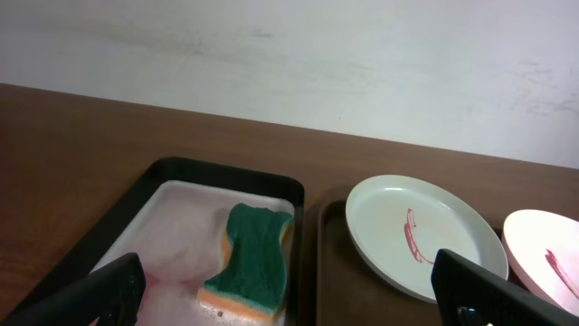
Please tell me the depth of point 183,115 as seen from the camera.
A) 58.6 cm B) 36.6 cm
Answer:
A
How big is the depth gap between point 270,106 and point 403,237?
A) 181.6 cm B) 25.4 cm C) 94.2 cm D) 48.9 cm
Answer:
B
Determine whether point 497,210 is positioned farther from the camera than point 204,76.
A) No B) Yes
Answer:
A
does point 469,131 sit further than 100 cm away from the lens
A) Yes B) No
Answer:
B
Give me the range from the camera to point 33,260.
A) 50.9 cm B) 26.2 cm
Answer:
B
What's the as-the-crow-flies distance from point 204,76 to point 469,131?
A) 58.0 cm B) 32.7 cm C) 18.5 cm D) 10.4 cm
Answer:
A
